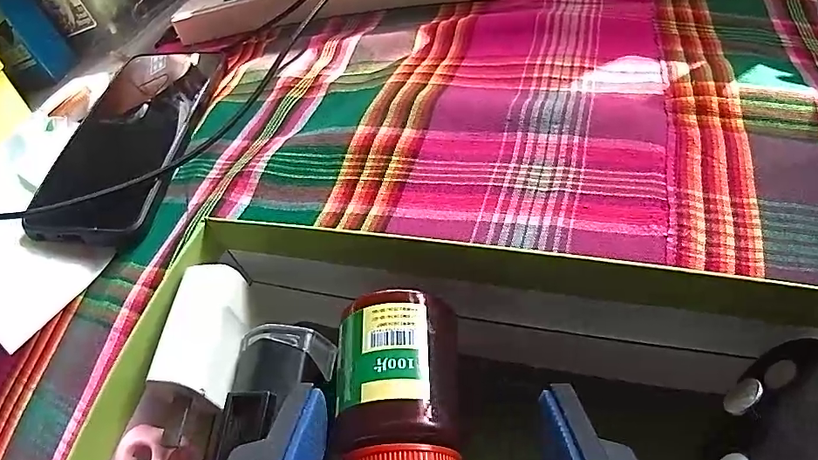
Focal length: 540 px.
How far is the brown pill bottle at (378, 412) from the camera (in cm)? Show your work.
Physical span ≈ 2.8 cm
Edges: (335, 414), (457, 410)
Span in pixels = sqrt((457 - 335)^2 + (414 - 410)^2) = 122 px
Distance = focal length * physical span / span in pixels = 540 * 2.8 / 122 = 12.4 cm
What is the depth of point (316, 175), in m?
0.217
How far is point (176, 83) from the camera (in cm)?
28.9
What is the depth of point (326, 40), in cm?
29.7
